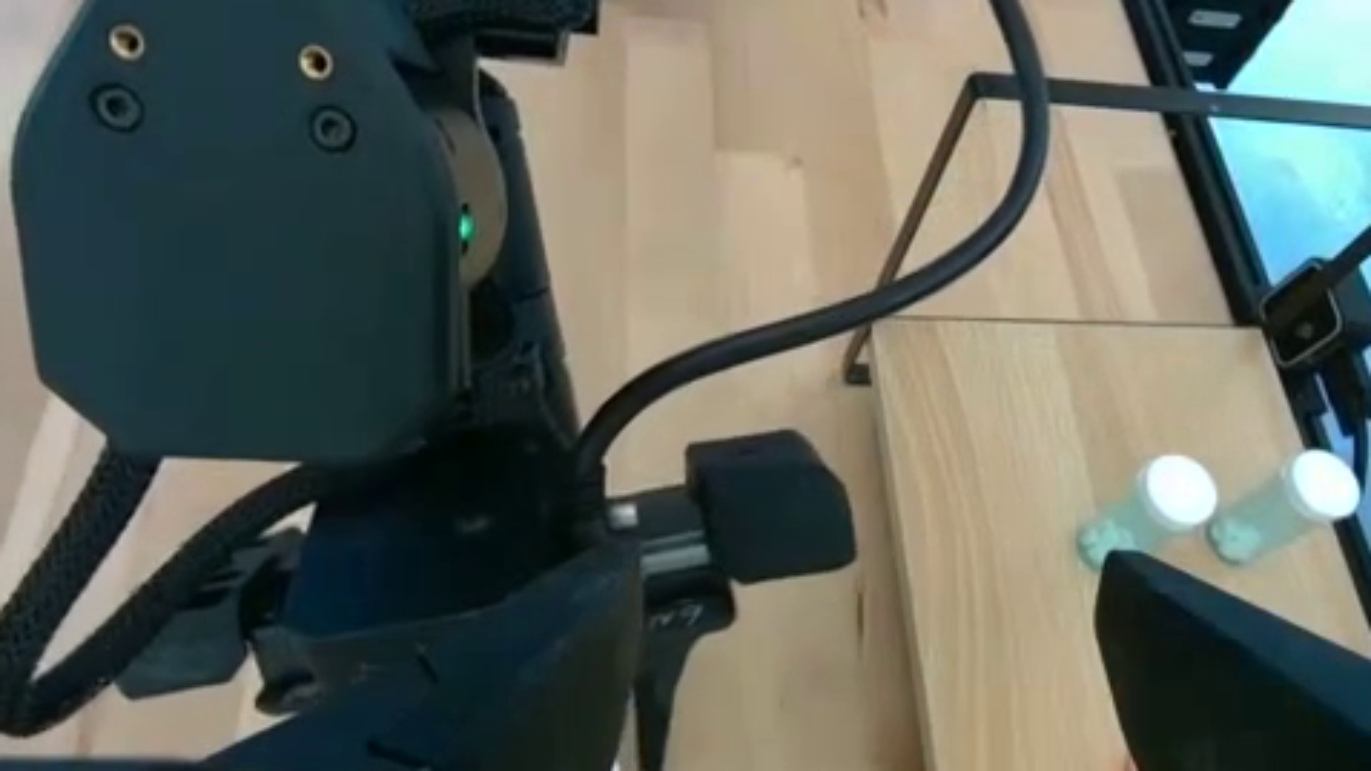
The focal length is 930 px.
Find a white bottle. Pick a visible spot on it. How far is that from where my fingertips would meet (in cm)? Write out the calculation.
Where the fingertips would meet: at (874, 592), depth ≈ 11.0 cm
White bottle: at (1306, 497), depth ≈ 33.3 cm
Ahead = object depth - fingertip depth = 33.3 - 11.0 = 22.3 cm
Right of the fingertips ≈ 17.7 cm
Down from the fingertips ≈ 0.5 cm
Straight-line distance = sqrt(ahead^2 + right^2 + down^2) = sqrt(22.3^2 + 17.7^2 + 0.5^2) = 28.5 cm
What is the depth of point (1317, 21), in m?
2.121
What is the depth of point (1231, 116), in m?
0.309
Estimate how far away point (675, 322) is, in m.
0.446
